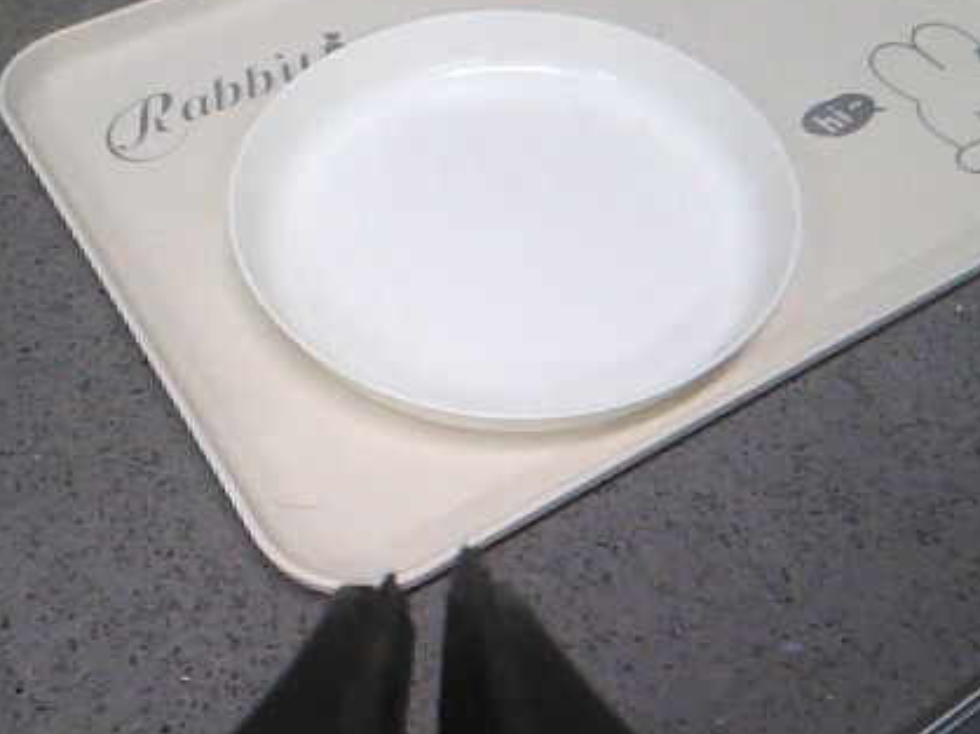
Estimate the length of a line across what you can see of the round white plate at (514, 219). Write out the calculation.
Actual size ≈ 18.1 cm
Opposite edges: (230, 220), (798, 220)
Size in the image = 798 − 230 = 568 px
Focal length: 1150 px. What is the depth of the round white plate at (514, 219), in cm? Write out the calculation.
Distance = focal length × actual size / size in the image = 1150 × 18.1 / 568 = 36.6 cm
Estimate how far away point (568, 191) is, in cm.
39.4
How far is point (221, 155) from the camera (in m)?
0.411
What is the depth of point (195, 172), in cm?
40.6
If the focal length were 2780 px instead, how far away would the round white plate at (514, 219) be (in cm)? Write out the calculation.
Distance = focal length × actual size / size in the image = 2780 × 18.1 / 568 = 88.6 cm
